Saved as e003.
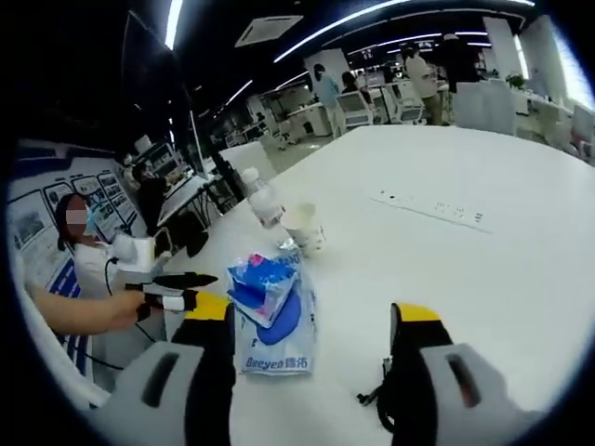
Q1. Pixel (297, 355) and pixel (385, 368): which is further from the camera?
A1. pixel (297, 355)

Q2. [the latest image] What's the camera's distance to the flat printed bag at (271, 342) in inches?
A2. 9 in

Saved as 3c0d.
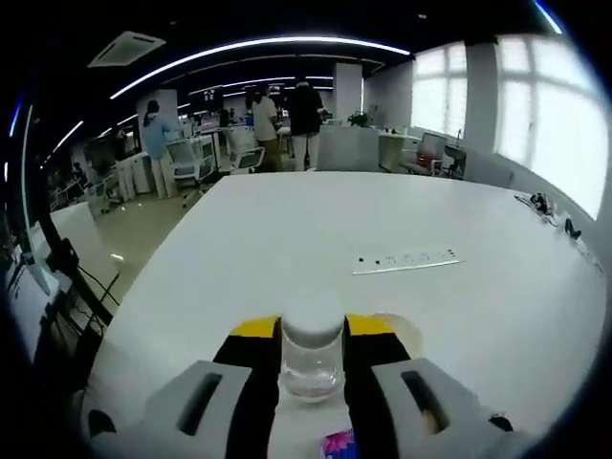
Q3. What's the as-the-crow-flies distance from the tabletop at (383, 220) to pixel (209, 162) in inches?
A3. 103 in

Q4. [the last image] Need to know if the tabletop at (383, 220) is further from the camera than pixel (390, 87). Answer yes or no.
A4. no

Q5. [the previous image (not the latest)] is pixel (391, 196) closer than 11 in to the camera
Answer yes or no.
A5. no

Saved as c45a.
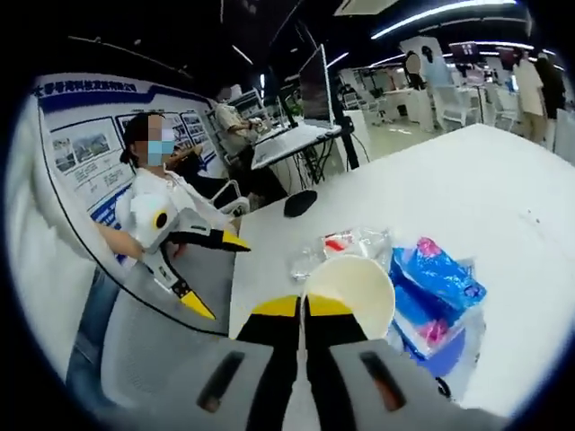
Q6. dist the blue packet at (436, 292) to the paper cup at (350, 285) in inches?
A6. 5 in

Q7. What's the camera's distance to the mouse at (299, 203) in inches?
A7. 19 in

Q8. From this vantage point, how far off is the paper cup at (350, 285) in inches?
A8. 5 in

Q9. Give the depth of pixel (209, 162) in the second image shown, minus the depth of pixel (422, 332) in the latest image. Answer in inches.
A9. 89 in

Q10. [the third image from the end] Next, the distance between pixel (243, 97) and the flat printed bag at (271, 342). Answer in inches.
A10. 228 in

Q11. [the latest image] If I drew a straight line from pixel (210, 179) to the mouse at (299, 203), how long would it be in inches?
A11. 50 in

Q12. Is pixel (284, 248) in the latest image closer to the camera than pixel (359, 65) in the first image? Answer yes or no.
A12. yes

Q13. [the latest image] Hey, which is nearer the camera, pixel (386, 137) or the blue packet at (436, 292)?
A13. the blue packet at (436, 292)

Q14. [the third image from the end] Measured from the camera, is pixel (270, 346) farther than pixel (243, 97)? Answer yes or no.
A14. no

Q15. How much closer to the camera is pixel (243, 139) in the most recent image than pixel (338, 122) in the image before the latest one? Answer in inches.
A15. 59 in

